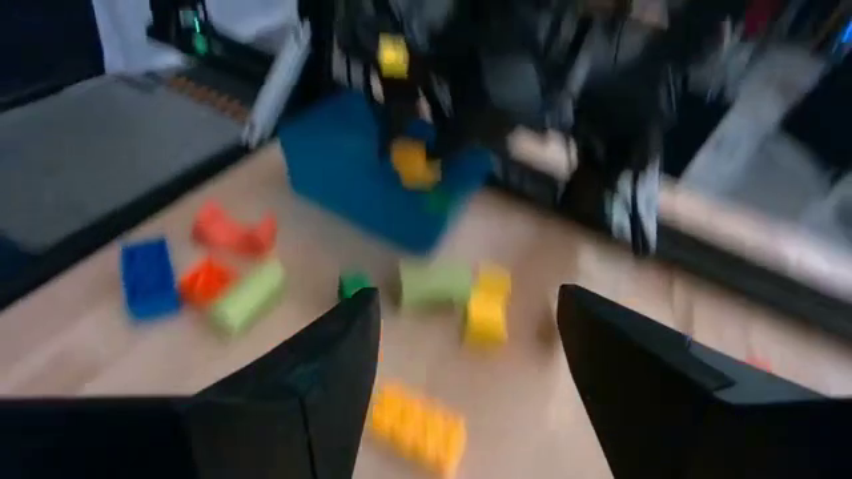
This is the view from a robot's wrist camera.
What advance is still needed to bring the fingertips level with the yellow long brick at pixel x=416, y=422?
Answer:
about 4.9 in
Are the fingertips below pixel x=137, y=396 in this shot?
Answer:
no
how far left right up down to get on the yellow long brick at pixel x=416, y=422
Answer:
left: 0.7 in, down: 6.1 in
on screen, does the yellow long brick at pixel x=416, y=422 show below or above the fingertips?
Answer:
below
